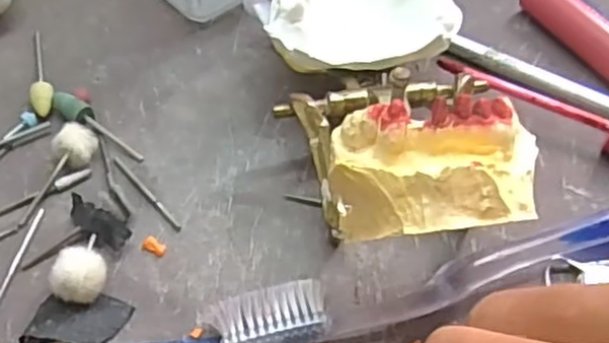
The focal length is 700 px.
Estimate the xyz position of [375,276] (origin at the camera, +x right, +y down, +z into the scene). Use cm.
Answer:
(2.4, 3.7, 24.5)

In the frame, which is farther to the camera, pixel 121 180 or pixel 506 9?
pixel 506 9

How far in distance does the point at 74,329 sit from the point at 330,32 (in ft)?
0.464

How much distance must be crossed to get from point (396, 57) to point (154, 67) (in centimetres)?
10.9

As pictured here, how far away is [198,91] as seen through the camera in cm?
29.8

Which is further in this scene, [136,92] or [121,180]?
[136,92]

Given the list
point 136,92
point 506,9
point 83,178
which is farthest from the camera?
point 506,9

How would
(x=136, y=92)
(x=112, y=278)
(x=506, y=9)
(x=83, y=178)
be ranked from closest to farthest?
(x=112, y=278)
(x=83, y=178)
(x=136, y=92)
(x=506, y=9)

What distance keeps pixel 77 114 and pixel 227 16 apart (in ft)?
0.283

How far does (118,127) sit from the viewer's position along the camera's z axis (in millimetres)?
283

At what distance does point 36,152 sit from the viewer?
27.8 cm

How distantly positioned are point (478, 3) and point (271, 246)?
0.162 m

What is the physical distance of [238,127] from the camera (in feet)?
0.933

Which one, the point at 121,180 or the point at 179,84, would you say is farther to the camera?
the point at 179,84

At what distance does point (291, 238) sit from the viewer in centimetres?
25.4

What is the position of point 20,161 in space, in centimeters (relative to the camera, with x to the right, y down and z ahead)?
(-11.4, -0.4, 27.3)

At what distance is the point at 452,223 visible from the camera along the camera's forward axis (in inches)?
7.01

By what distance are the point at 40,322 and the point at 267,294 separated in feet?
0.249

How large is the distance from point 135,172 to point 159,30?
8.2 cm

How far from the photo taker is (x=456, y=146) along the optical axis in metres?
0.186

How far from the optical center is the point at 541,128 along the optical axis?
11.28 inches

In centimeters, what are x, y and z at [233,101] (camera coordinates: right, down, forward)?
(-3.0, -2.9, 29.4)

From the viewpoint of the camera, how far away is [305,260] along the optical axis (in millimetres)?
248
